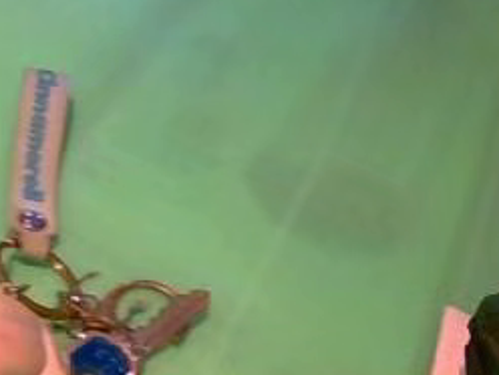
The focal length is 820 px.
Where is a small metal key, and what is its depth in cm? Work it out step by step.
Location: (103, 363)
Edges: (97, 305), (153, 354)
Span in the image = √((153 - 97)² + (354 - 305)²) = 74 px
Actual span ≈ 2.0 cm
Distance from the camera = focal length × actual span / span in the image = 820 × 2.0 / 74 = 22.2 cm
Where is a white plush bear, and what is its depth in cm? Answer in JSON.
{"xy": [1, 347], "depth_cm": 18.8}
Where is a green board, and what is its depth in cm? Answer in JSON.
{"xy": [369, 107], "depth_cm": 31.5}
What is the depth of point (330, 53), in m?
0.329
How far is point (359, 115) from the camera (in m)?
0.310
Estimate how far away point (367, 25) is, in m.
0.348
